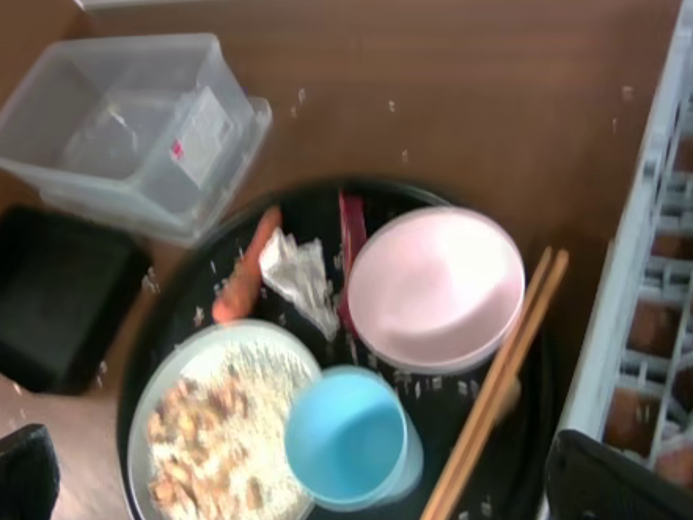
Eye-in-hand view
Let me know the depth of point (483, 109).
19.0 inches
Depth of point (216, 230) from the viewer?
20.3 inches
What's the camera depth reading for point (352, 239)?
17.5 inches
